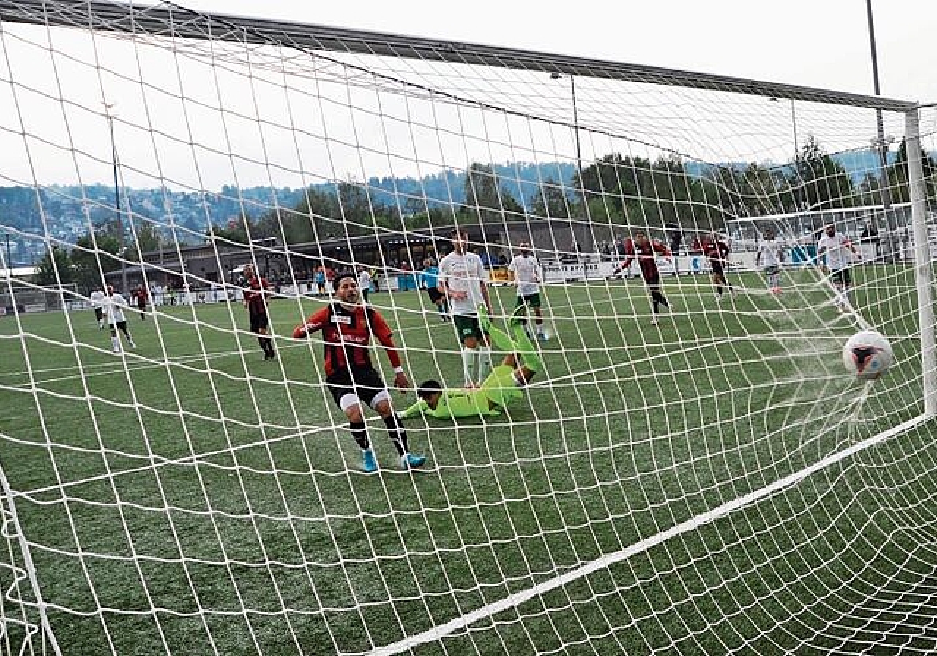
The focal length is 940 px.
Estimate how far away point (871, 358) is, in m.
5.64
